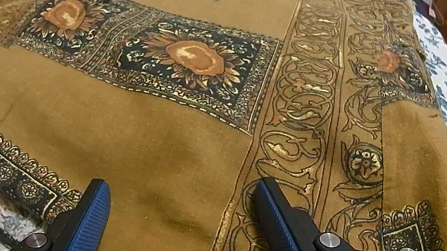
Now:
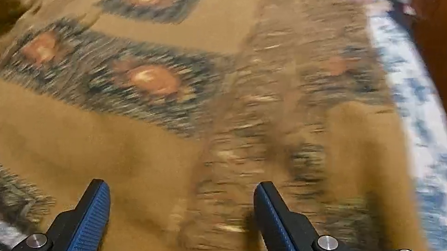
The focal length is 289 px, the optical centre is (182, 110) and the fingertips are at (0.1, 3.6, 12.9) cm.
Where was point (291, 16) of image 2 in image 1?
[335, 3]
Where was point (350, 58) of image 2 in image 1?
[399, 54]
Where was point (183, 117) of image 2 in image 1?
[230, 103]
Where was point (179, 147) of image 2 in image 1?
[227, 138]
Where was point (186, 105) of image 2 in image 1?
[233, 90]
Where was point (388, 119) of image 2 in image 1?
[439, 124]
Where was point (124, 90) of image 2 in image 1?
[163, 68]
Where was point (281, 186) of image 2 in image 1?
[334, 188]
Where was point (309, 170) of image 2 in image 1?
[364, 172]
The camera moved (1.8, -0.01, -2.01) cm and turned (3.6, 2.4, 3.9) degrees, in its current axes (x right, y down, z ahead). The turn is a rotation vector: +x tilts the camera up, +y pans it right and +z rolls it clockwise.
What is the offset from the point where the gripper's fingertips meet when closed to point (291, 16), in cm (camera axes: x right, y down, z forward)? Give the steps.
Match in image 1: (335, 3)
Lens distortion: too large to triangulate
Estimated depth ≈ 26.0 cm
Right of the camera ≈ 10.8 cm
Down from the camera ≈ -9.4 cm
From the fingertips = (right, down, depth) - fingertips = (10.8, -9.4, 26.0) - (0.1, 3.6, 12.9) = (10.7, -13.0, 13.1) cm
Between the fingers? no
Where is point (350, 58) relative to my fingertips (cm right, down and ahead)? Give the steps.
Match in image 1: (399, 54)
Lens distortion: too large to triangulate
Estimated depth ≈ 18.9 cm
Right of the camera ≈ 12.7 cm
Down from the camera ≈ -4.0 cm
From the fingertips = (right, down, depth) - fingertips = (12.7, -4.0, 18.9) - (0.1, 3.6, 12.9) = (12.6, -7.6, 6.0) cm
Between the fingers? no
